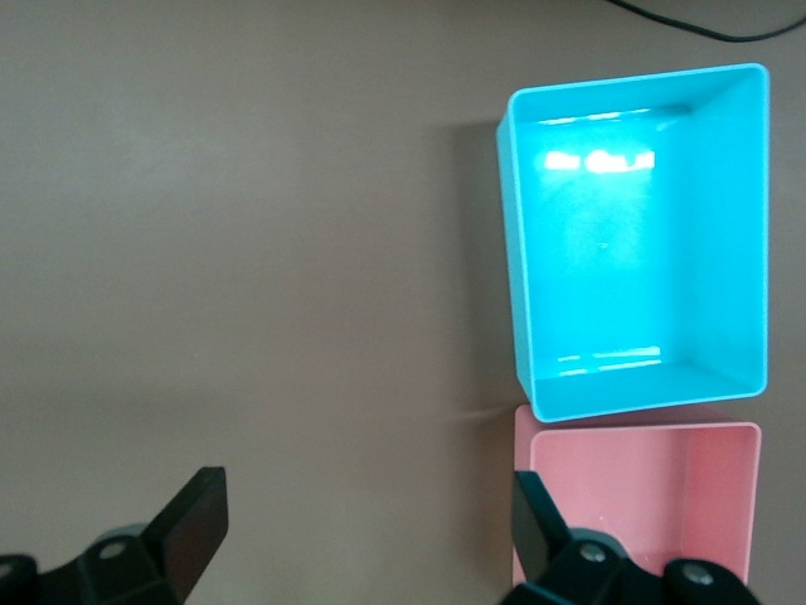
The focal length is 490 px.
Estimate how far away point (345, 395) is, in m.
0.573
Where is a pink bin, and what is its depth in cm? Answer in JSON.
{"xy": [661, 479], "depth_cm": 59.7}
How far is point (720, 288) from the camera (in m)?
0.522
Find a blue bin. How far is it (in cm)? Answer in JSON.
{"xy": [634, 177], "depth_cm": 55.0}
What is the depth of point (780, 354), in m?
0.583
